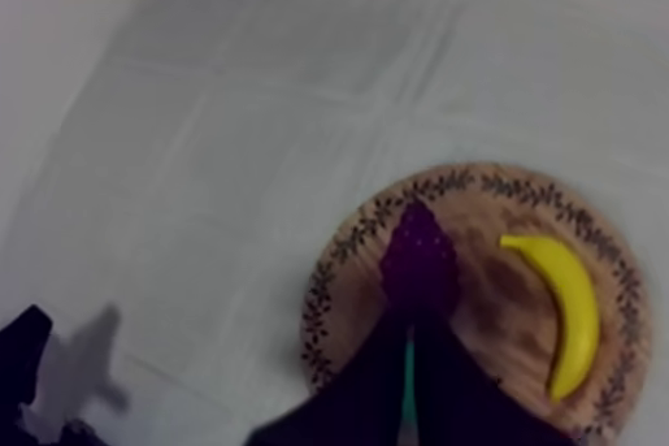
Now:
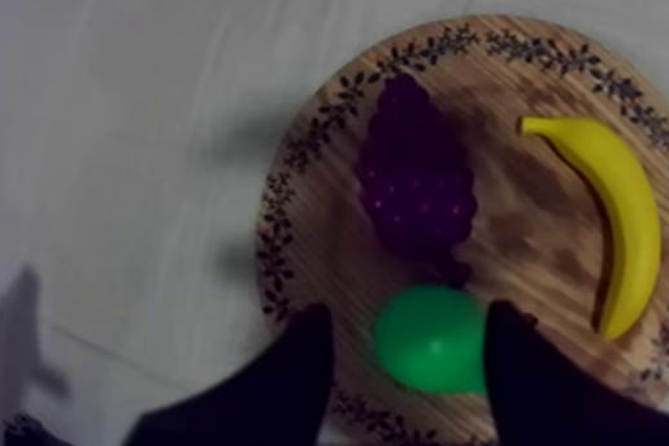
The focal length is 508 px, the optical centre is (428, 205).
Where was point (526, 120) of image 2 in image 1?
[503, 237]
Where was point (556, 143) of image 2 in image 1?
[525, 254]
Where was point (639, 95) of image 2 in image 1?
[591, 220]
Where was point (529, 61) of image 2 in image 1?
[510, 196]
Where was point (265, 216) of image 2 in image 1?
[312, 290]
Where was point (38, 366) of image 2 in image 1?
[104, 382]
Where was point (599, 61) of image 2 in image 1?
[561, 196]
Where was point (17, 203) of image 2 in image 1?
[111, 255]
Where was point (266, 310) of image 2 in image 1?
[304, 356]
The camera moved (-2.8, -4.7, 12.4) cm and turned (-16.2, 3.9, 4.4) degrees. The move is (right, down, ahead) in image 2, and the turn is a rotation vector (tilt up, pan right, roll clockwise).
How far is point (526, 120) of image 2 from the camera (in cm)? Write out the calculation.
Match in image 1: (503, 237)
Lens distortion: small
Corrected for the turn = (503, 237) rotated by (16.2, -3.9, -4.4) degrees = (466, 87)
Shift in x = 466 - 526 = -60 px
Pixels from centre = 466 - 428 = 38 px
Depth = (focal length * move right - pixels from centre * move ahead) / shift = (508 * (-2.8) - 38 * 12.4) / (-60) = (-1422.4 - 471.2) / (-60) = -1893.6 / (-60) = 31.6 cm
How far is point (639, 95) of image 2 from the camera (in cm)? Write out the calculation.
Match in image 1: (591, 220)
Lens distortion: too large to triangulate
Depth by eye ≈ 30.8 cm
